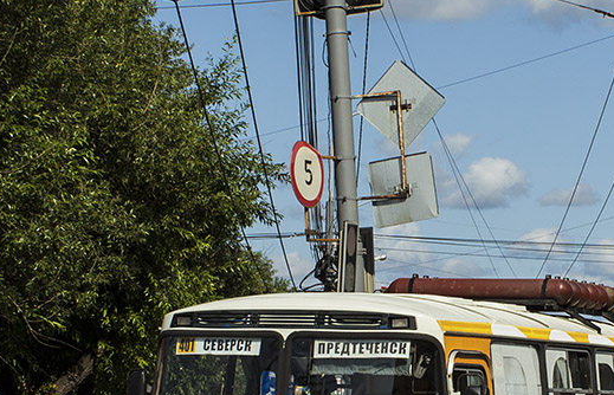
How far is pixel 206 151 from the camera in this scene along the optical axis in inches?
936

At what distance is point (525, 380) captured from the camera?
1157 cm

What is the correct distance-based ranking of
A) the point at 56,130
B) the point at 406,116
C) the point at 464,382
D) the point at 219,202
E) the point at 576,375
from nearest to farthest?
the point at 464,382, the point at 576,375, the point at 406,116, the point at 56,130, the point at 219,202

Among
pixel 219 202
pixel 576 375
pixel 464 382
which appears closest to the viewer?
pixel 464 382

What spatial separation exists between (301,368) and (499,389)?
5.38 feet

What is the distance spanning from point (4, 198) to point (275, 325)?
763cm

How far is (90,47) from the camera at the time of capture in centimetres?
2116

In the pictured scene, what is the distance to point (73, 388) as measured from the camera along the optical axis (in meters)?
26.2

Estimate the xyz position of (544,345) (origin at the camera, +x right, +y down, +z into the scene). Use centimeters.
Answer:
(189, 118, 1202)

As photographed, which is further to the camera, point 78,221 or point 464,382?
point 78,221

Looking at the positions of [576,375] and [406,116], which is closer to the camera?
[576,375]

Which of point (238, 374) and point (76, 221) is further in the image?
point (76, 221)

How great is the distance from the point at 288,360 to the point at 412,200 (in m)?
5.79

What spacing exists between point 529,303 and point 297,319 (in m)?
3.75

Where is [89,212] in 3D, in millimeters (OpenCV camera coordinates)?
(-2672, 188, 19008)

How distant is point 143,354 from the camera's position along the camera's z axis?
23461mm

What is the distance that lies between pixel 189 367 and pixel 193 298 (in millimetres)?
12630

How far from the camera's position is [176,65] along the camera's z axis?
94.0 ft

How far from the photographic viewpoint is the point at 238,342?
10.6m

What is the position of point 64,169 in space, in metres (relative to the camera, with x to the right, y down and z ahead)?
(-2.86, -0.32, 18.30)

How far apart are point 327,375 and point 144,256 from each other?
1347cm

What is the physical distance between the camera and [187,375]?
10.7 metres

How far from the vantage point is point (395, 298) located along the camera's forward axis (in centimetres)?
1093
